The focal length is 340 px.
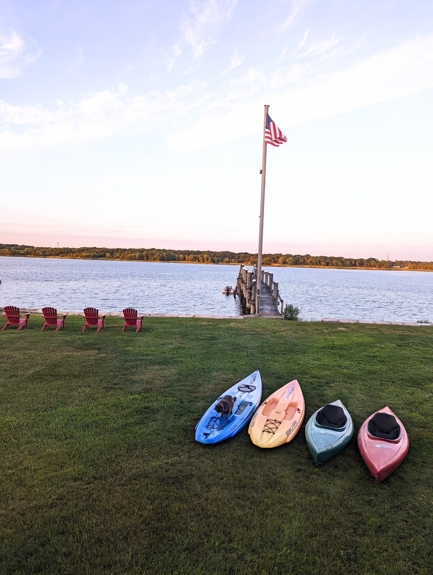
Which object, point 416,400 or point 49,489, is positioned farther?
point 416,400

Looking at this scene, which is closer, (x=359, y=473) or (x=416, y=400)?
(x=359, y=473)

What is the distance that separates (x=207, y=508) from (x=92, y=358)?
615cm

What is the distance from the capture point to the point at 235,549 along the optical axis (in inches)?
135

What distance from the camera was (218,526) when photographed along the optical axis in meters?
3.71

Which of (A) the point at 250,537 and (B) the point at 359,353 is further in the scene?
(B) the point at 359,353

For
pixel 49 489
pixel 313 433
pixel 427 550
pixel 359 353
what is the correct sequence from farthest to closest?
pixel 359 353 > pixel 313 433 > pixel 49 489 > pixel 427 550

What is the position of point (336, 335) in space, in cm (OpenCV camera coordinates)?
(429, 171, 1230)

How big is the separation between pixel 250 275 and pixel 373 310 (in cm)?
1093

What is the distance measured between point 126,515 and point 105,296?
3134cm

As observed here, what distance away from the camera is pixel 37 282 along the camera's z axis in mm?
47938

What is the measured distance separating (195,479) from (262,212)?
40.8 ft

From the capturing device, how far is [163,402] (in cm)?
653

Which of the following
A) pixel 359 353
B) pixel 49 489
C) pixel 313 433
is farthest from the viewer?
pixel 359 353

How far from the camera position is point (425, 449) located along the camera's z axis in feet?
17.1

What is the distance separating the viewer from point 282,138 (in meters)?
14.9

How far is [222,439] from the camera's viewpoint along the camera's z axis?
208 inches

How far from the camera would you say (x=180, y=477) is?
4.48 metres

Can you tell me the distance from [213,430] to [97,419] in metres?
2.01

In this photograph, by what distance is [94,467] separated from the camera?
4.61m

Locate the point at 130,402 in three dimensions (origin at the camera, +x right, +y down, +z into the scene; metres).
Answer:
(-1.63, 2.17, 6.48)

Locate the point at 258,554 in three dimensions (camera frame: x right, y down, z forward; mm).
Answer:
(415, 2642, 3391)

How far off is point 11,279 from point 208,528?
59.9 m
